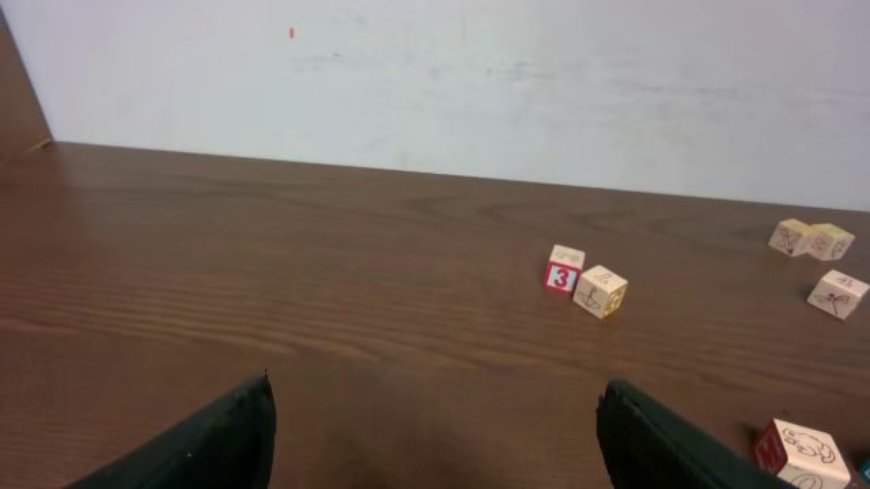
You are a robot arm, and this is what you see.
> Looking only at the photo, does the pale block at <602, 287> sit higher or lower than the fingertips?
Higher
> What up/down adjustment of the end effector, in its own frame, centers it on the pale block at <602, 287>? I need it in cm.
Down by 12.1cm
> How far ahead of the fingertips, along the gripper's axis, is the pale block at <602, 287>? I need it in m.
0.245m
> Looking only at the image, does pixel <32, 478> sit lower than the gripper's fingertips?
Yes
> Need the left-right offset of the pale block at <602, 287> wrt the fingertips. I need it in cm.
Right by 13.7cm
